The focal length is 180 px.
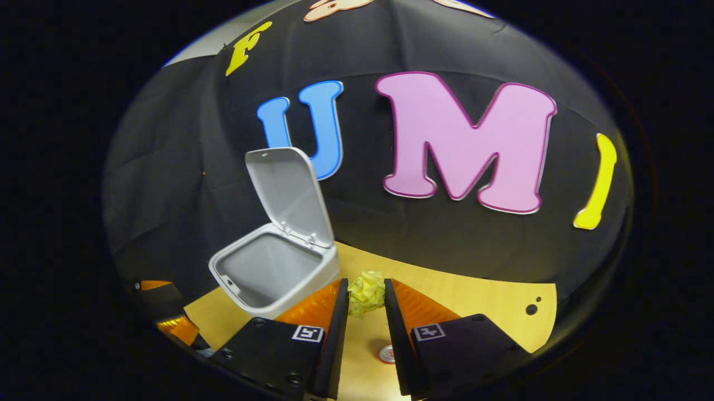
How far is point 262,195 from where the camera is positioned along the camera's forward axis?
13.18 inches

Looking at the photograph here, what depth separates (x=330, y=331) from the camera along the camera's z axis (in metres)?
0.066

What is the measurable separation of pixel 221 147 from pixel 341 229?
60.3cm

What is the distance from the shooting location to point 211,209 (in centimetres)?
65.6

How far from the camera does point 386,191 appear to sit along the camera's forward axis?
0.433 meters

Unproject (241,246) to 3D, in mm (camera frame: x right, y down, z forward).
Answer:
(-248, 101, 310)

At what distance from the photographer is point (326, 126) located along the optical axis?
0.396 meters

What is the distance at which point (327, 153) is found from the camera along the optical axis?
17.42 inches

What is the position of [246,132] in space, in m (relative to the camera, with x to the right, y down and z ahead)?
(-0.392, -0.285, 0.485)

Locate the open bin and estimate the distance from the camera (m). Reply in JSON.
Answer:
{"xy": [261, 273], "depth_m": 0.356}

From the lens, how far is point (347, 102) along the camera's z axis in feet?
1.111

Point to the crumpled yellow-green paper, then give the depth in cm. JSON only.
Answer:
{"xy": [365, 288], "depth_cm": 12.3}

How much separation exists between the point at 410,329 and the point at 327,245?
0.772ft

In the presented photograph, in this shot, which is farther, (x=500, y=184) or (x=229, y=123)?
(x=229, y=123)

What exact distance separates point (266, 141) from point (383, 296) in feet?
1.935

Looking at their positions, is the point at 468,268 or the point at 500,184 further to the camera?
the point at 468,268

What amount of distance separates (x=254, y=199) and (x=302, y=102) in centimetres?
49.0

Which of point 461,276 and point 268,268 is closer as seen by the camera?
point 268,268

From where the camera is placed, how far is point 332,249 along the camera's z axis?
28.5 cm
